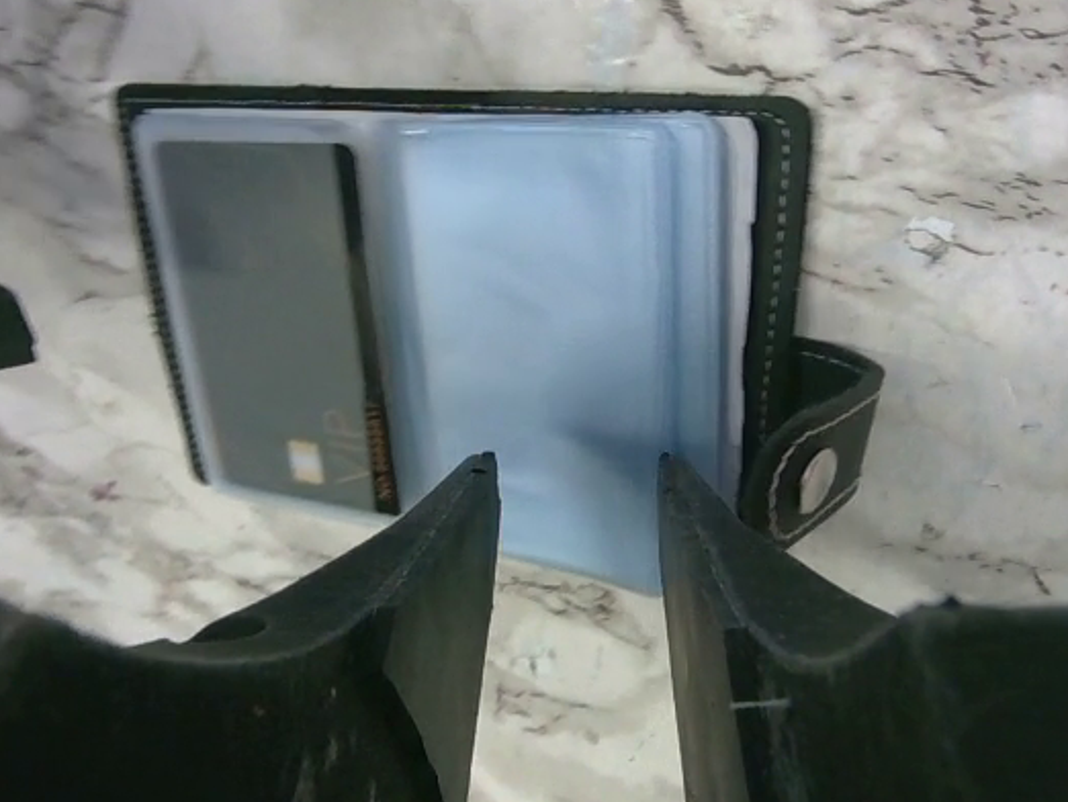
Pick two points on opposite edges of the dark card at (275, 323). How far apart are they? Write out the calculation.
Actual span ≈ 8.5 cm
Edge pixels: (253, 143), (297, 497)
Apparent span = sqrt((297 - 253)^2 + (497 - 143)^2) = 357 px
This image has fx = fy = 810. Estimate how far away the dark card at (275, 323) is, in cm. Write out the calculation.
Depth = focal length * actual span / apparent span = 810 * 8.5 / 357 = 19.3 cm
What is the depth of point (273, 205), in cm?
16.9
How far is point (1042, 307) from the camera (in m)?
0.131
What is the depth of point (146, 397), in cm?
22.7
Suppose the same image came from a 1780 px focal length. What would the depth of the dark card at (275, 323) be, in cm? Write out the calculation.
Depth = focal length * actual span / apparent span = 1780 * 8.5 / 357 = 42.4 cm
